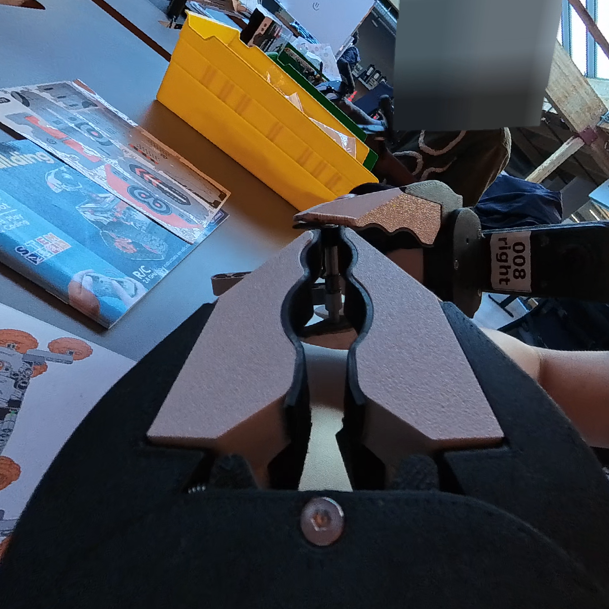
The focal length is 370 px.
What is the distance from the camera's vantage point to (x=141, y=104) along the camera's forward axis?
0.39 meters

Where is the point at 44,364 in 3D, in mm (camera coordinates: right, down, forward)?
(-109, 23, 169)

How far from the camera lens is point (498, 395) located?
2.78 inches

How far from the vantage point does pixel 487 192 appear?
1.35m

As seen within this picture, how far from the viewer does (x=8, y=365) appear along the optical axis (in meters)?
0.16

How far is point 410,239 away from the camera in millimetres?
192

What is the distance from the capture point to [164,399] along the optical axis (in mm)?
76

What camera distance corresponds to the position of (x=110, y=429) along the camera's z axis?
0.236 feet

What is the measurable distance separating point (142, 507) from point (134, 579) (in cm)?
1.1

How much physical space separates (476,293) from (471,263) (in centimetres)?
2.2

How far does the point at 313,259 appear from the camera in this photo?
0.12m

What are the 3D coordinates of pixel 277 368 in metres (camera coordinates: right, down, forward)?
(-0.005, 0.012, 0.080)

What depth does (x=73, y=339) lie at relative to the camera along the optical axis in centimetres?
18.4

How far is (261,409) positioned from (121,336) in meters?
0.16

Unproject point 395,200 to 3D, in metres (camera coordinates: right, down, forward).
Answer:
(0.046, -0.053, 0.172)

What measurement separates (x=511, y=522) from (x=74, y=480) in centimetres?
6.6

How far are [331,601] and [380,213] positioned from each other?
0.14 m

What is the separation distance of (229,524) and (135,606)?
1.2 centimetres
